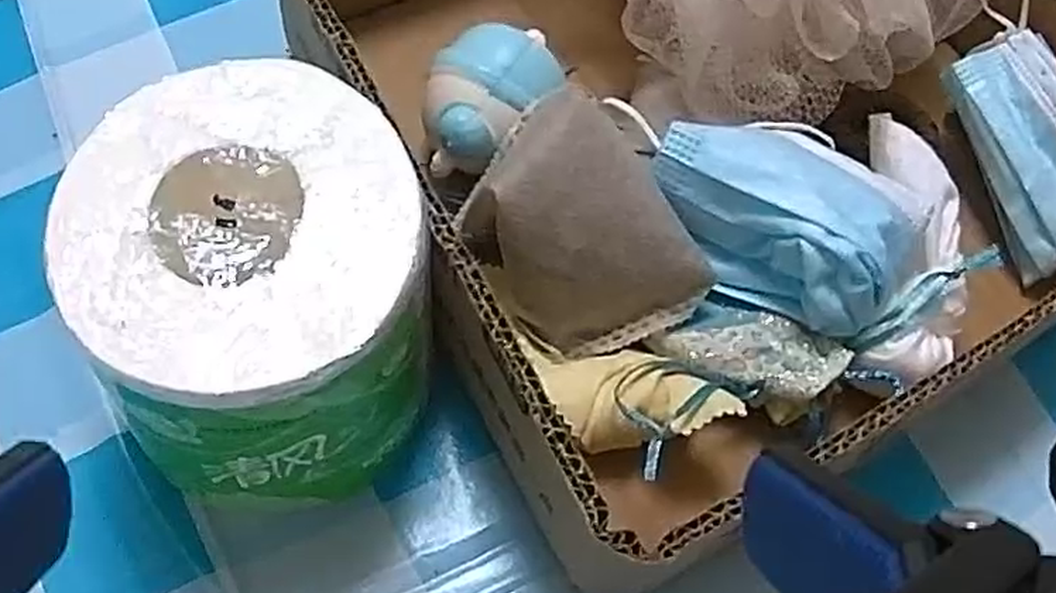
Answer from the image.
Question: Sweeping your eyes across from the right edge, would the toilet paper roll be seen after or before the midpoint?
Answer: after

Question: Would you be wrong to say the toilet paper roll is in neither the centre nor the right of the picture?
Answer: no

